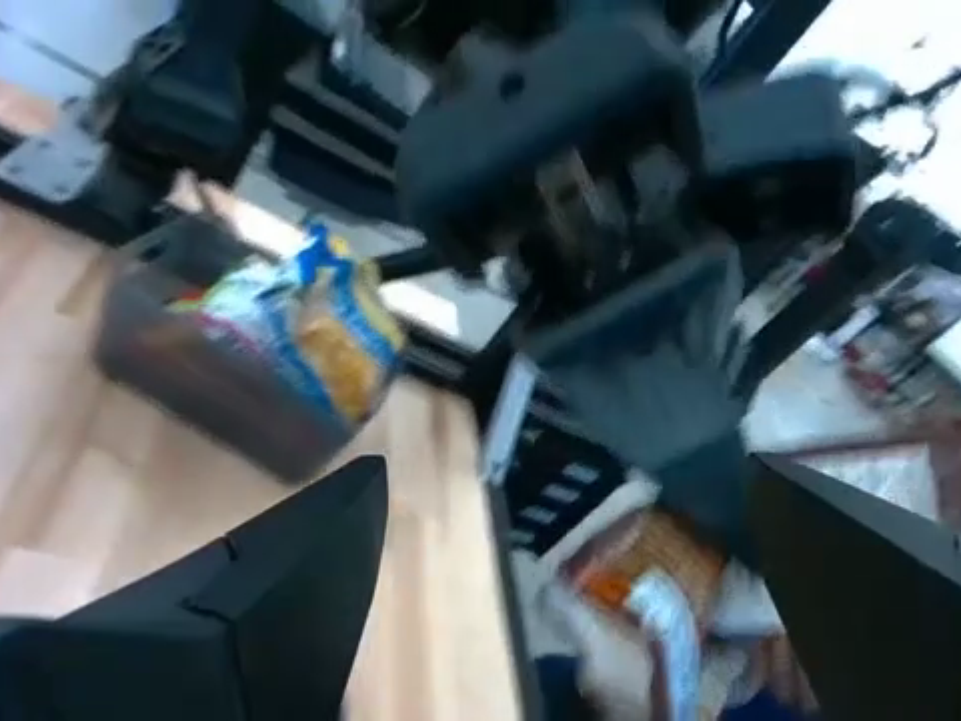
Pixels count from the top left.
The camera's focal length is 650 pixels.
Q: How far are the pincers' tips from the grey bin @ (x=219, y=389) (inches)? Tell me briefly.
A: approx 15.0 inches
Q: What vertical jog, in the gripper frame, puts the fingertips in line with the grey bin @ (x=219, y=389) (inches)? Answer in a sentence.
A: Shift 4.2 inches down.
